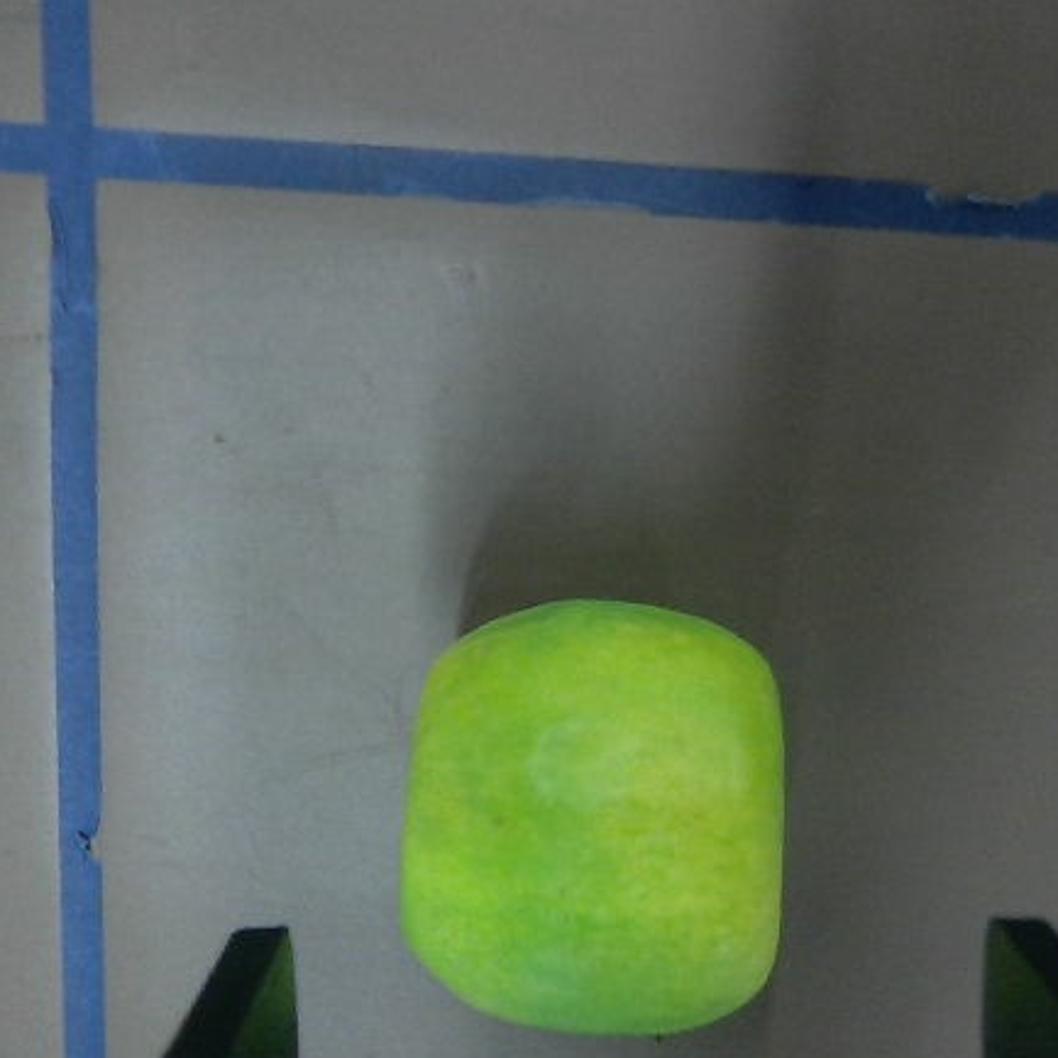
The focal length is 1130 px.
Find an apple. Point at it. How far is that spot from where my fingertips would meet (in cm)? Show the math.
Where the fingertips would meet: pixel (632, 948), depth: about 16.0 cm
Apple: pixel (594, 829), depth: about 18.4 cm
Forward = object depth - fingertip depth = 18.4 - 16.0 = 2.4 cm
Right of the fingertips: about -0.4 cm
Down from the fingertips: about -1.1 cm
Distance = sqrt(forward^2 + right^2 + down^2) = sqrt(2.4^2 + (-0.4)^2 + (-1.1)^2) = 2.7 cm
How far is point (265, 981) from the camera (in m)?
0.133
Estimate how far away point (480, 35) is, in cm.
22.4
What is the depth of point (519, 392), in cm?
24.0
